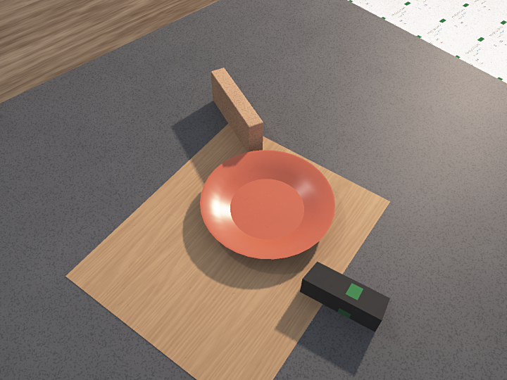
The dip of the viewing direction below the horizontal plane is 52°.
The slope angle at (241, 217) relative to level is 0°.
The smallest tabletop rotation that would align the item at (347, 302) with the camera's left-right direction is 31°.
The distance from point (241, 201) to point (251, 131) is 94 mm.
